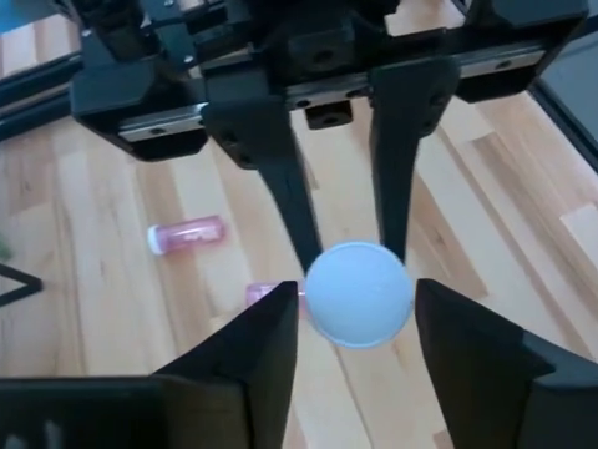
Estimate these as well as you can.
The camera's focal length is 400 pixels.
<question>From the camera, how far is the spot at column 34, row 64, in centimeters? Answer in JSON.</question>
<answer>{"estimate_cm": 51.4}</answer>
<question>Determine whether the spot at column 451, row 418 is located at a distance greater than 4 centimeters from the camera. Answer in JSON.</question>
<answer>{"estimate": true}</answer>
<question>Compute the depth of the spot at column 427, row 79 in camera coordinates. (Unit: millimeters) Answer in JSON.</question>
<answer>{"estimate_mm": 133}</answer>
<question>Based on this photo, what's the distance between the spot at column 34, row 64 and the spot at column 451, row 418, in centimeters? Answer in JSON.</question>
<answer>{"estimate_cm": 61.0}</answer>
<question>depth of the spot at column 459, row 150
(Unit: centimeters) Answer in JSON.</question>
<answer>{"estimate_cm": 37.7}</answer>
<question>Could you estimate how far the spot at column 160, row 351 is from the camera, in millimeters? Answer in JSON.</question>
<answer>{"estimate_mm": 341}</answer>
